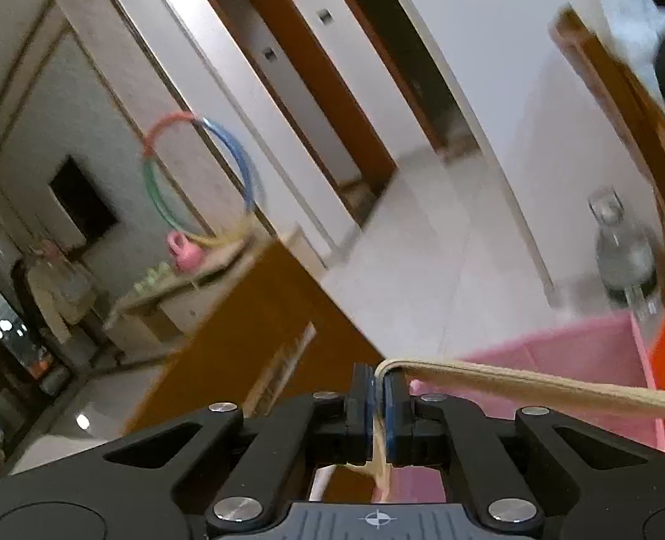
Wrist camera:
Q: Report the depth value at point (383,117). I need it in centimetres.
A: approximately 344.6 centimetres
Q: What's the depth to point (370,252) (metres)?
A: approximately 2.636 metres
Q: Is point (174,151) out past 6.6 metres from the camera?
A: no
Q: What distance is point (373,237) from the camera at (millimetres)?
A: approximately 2804 millimetres
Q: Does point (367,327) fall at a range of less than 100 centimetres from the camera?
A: no
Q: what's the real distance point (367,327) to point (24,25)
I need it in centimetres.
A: approximately 308.6 centimetres
